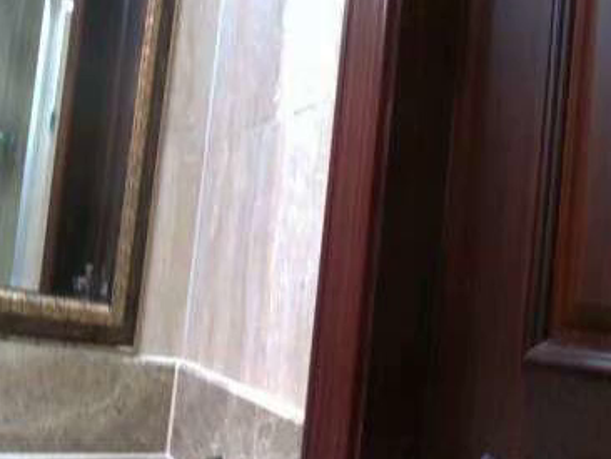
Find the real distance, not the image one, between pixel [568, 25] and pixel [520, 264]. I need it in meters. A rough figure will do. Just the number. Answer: 0.17
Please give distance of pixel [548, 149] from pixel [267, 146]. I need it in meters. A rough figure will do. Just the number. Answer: 0.35
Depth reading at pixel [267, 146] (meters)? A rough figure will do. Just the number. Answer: 0.72
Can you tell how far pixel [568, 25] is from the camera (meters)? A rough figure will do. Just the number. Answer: 0.51
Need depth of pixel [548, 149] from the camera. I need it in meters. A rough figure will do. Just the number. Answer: 0.51
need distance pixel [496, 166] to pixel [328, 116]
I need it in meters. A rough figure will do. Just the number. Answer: 0.19
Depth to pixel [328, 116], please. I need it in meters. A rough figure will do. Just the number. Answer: 0.63
